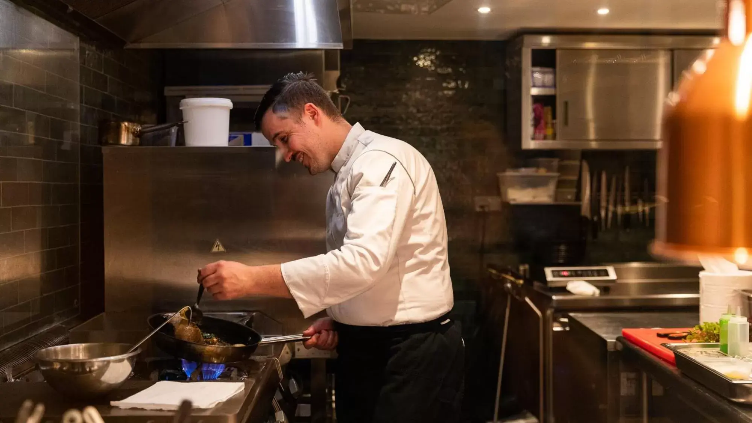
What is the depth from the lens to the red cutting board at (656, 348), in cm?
225.6
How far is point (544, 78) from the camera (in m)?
3.758
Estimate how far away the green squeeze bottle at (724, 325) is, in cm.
192.5
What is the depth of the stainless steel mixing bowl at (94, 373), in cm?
142.2
